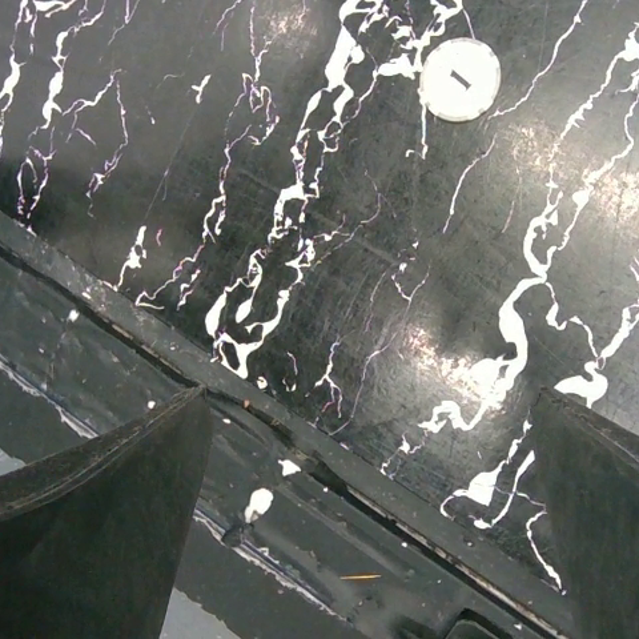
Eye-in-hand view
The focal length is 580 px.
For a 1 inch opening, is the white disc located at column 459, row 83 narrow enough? No.
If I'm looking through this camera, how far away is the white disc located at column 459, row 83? Approx. 28.2 centimetres.
